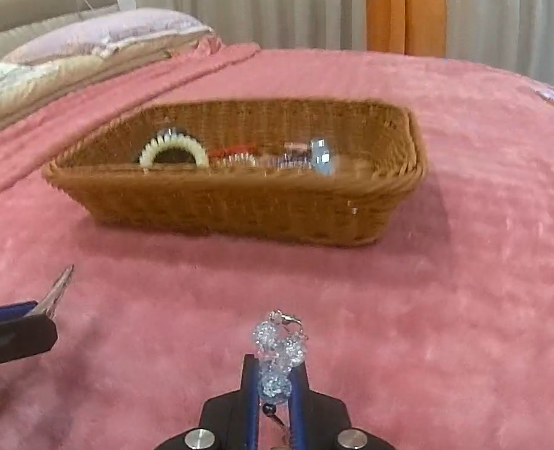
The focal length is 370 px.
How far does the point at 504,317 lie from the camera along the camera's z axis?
175mm

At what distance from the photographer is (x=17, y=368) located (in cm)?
16.3

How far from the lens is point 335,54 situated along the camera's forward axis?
1.159 m

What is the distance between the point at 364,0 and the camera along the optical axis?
163.5 cm

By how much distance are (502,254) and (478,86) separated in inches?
28.85

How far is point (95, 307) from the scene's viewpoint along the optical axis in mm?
204

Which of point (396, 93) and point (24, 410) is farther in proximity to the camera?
point (396, 93)

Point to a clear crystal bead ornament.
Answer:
[278, 347]

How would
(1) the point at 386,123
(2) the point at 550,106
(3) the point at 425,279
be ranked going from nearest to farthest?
(3) the point at 425,279, (1) the point at 386,123, (2) the point at 550,106

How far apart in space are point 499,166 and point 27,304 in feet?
1.419

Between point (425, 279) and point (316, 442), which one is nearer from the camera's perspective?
point (316, 442)

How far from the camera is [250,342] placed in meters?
0.177

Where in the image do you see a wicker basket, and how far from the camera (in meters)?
(240, 207), 0.231 meters

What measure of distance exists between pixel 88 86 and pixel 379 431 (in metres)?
0.934

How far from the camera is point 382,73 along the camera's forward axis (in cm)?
82.5

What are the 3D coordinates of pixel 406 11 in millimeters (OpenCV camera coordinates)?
(661, -1138, 1612)

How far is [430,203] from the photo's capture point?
0.283 metres

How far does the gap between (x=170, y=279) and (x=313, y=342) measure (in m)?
0.100

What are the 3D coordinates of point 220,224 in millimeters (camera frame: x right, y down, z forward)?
(-39, -1, 252)
